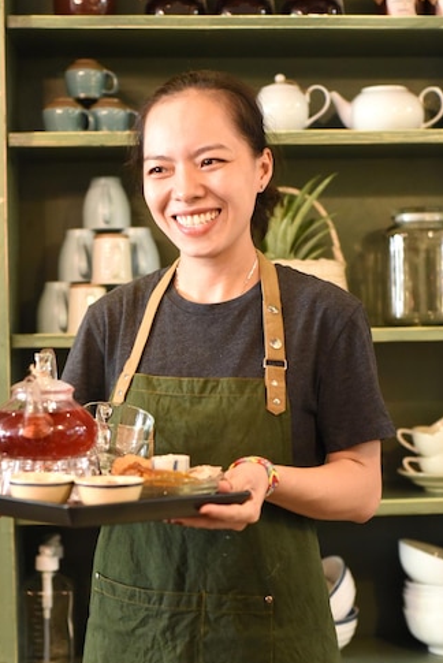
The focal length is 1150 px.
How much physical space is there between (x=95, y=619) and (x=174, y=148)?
0.67 meters

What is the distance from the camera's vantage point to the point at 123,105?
265 centimetres

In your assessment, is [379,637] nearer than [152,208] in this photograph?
No

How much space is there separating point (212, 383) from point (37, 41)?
55.6 inches

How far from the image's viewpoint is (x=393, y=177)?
295 cm

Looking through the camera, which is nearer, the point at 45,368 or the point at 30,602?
the point at 45,368

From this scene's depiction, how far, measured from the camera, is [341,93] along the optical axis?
294 centimetres

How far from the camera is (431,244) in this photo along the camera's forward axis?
277 cm

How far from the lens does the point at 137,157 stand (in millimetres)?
1696

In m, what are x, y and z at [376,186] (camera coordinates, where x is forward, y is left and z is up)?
(2.94, -0.39, 0.37)

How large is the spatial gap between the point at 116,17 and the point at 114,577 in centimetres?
140

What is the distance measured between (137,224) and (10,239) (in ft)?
1.24

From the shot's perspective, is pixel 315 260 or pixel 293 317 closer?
pixel 293 317

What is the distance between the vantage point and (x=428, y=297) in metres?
2.75

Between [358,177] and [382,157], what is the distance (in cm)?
8

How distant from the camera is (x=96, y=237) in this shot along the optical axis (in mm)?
2683

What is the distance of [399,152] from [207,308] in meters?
1.40

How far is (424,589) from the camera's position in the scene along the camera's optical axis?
2.71 meters

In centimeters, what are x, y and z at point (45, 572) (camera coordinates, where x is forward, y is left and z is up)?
(264, 40, -55)

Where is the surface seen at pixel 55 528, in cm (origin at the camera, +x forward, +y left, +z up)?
(287, 41, -49)

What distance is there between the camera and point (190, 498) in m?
1.26
